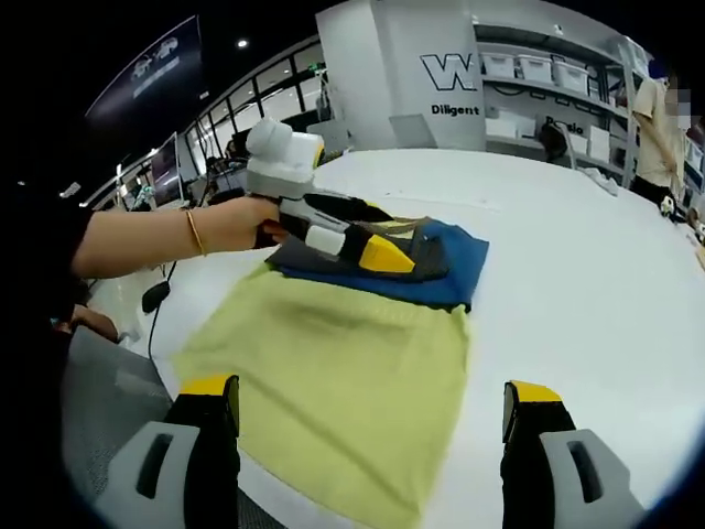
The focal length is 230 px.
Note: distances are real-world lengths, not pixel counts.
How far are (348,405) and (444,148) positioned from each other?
8.957 feet

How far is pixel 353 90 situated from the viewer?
1945 millimetres

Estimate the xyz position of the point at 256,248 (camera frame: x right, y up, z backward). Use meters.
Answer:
(-0.117, 0.029, -0.229)

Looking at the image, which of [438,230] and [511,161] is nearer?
[438,230]

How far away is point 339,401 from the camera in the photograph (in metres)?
0.19

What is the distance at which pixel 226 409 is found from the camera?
0.07 meters

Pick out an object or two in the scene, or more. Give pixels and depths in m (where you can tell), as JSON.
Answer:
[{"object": "grey chair", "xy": [99, 408]}, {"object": "yellow-green template sheet", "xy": [342, 386], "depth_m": 0.203}, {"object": "garment", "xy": [457, 270], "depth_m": 0.286}]

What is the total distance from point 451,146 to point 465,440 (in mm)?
2734

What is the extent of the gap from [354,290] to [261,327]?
0.435ft

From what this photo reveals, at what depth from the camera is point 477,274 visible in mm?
271

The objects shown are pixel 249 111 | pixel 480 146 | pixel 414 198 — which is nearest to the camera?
pixel 414 198

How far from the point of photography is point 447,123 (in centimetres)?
204.4

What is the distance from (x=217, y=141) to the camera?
13.556 feet

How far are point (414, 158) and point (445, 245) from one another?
647mm

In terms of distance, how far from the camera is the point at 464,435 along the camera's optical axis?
0.14m

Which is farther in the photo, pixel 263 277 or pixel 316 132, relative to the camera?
pixel 316 132

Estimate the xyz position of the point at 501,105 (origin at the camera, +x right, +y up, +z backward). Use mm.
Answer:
(1413, 1766, -1601)

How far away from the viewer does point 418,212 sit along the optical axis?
44.6 cm
